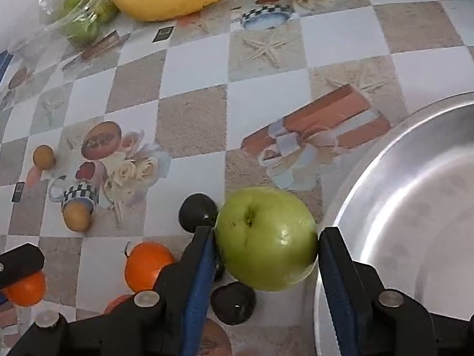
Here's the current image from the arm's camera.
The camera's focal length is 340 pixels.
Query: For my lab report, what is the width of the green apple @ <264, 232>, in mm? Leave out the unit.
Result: 35
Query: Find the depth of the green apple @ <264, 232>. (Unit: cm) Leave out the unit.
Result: 10.6
